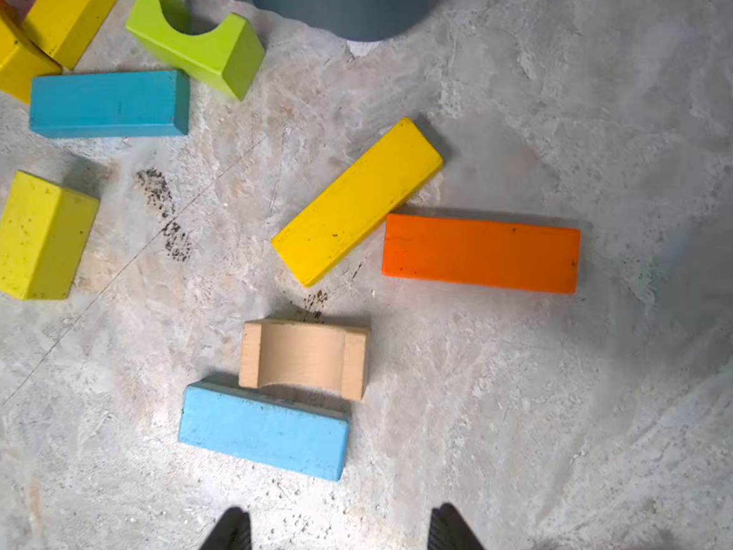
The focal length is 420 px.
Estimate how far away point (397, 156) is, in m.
0.210
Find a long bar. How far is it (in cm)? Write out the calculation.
Location: (357, 202)
Edges: (288, 266), (426, 139)
Size in pixels = √((426 − 288)² + (266 − 139)²) = 188 px
Actual size ≈ 9.0 cm
Depth = focal length × actual size ÷ size in pixels = 420 × 9.0 ÷ 188 = 20.1 cm
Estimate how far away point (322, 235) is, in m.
0.214
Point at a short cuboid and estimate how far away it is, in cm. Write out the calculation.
Location: (40, 235)
Edges: (19, 299), (58, 186)
Size in pixels = √((58 − 19)² + (299 − 186)²) = 120 px
Actual size ≈ 5.8 cm
Depth = focal length × actual size ÷ size in pixels = 420 × 5.8 ÷ 120 = 20.3 cm
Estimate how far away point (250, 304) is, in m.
0.232
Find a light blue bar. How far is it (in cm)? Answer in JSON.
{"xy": [264, 430], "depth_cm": 21.4}
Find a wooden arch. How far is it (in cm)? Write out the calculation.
Location: (304, 358)
Edges: (241, 352), (365, 364)
Size in pixels = √((365 − 241)² + (364 − 352)²) = 125 px
Actual size ≈ 5.9 cm
Depth = focal length × actual size ÷ size in pixels = 420 × 5.9 ÷ 125 = 19.8 cm
